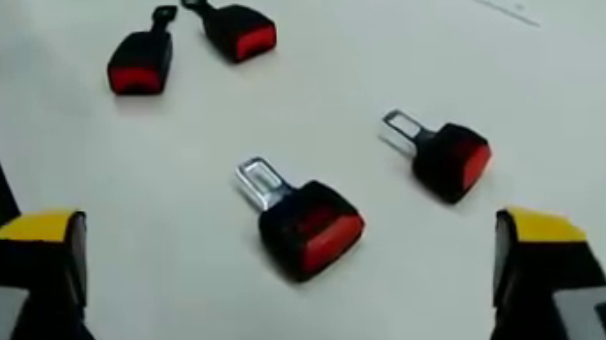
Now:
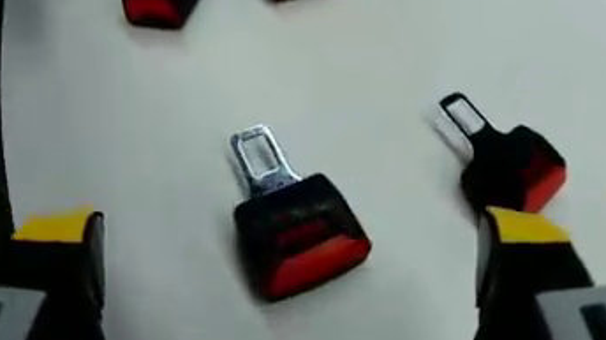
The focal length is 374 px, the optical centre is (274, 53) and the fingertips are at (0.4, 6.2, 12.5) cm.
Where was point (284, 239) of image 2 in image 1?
[304, 227]
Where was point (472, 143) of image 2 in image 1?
[415, 143]
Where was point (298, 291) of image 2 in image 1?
[323, 266]
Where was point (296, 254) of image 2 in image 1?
[315, 237]
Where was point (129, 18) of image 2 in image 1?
[114, 89]
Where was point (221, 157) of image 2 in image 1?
[229, 186]
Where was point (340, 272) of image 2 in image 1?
[347, 246]
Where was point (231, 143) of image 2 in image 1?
[237, 172]
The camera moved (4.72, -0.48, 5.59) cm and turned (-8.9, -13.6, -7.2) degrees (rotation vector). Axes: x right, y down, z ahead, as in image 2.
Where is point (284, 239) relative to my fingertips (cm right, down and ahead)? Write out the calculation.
In image 1: (304, 227)
Lens distortion: noticeable, but triangulation still works here
Without the rotation = (304, 227) rotated by (8.9, 13.6, 7.2) degrees = (374, 174)
Shift in x = 374 - 284 = 90 px
Pixels from centre = 374 - 274 = 100 px
Depth = (focal length × move right - pixels from centre × move ahead) / shift = (374 × 4.72 - 100 × 5.59) / 90 = (1765.28 - 559) / 90 = 1206.28 / 90 = 13.4 cm
Right of the camera ≈ 0.4 cm
Down from the camera ≈ 7.3 cm
From the fingertips = (right, down, depth) - fingertips = (0.4, 7.3, 13.4) - (0.4, 6.2, 12.5) = (0.0, 1.1, 0.9) cm
Would closing now pinch that exact spot? maybe
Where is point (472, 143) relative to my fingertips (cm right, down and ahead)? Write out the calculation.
In image 1: (415, 143)
Lens distortion: too large to triangulate
Depth ≈ 17.3 cm
Right of the camera ≈ 10.5 cm
Down from the camera ≈ 4.8 cm
From the fingertips = (right, down, depth) - fingertips = (10.5, 4.8, 17.3) - (0.4, 6.2, 12.5) = (10.1, -1.4, 4.8) cm
Would closing now pinch that exact spot? no
